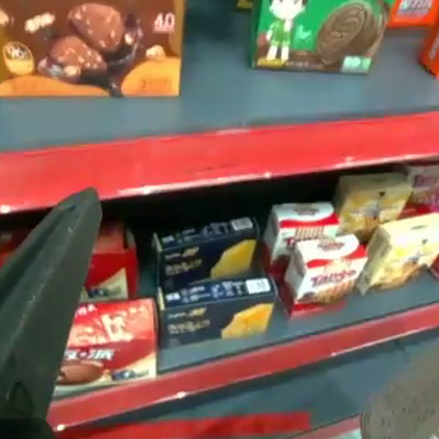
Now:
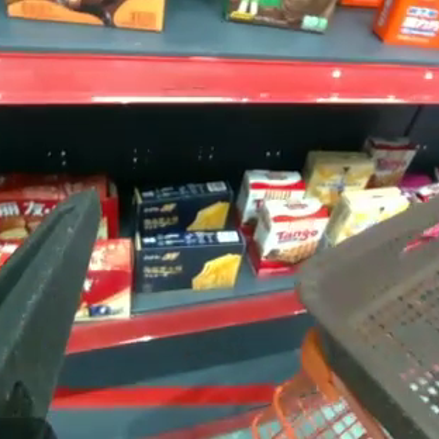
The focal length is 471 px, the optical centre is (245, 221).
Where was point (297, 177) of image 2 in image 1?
[329, 210]
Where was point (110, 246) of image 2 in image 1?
[131, 310]
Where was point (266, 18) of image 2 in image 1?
[299, 64]
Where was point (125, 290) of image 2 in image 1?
[150, 354]
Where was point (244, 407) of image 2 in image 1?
[277, 436]
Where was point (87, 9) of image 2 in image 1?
[90, 81]
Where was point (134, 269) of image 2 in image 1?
[158, 329]
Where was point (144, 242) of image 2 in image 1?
[167, 300]
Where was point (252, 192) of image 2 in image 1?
[281, 230]
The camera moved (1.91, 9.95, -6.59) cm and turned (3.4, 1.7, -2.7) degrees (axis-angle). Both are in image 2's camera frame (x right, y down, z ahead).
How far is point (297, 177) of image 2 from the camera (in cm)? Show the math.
In image 1: (329, 210)
Lens distortion: small
Corrected for the turn = (329, 210) rotated by (-3.4, -1.7, 2.7) degrees = (314, 242)
Shift in y = 242 − 177 = 65 px
Pixels from centre = 242 − 221 = 21 px
Depth = (focal length × move down − pixels from centre × move ahead) ÷ shift = (471 × 9.95 − 21 × (-6.59)) ÷ 65 = (4686.45 − (-138.39)) ÷ 65 = 4824.84 ÷ 65 = 74.2 cm
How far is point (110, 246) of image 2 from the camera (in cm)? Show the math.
In image 1: (131, 310)
Lens distortion: small
Corrected for the turn = (131, 310) rotated by (-3.4, -1.7, 2.7) degrees = (110, 334)
Shift in y = 334 − 246 = 88 px
Pixels from centre = 334 − 221 = 113 px
Depth = (focal length × move down − pixels from centre × move ahead) ÷ shift = (471 × 9.95 − 113 × (-6.59)) ÷ 88 = (4686.45 − (-744.67)) ÷ 88 = 5431.12 ÷ 88 = 61.7 cm
